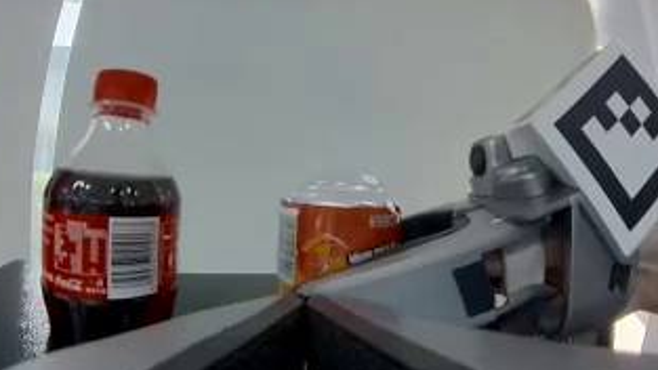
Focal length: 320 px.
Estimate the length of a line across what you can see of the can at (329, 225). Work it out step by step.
True size: about 5.7 cm
Edges: (279, 244), (391, 202)
Size in pixels = sqrt((391 - 279)^2 + (244 - 202)^2) = 120 px
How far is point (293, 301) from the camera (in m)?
0.101
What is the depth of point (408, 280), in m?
0.105
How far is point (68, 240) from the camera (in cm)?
9.9
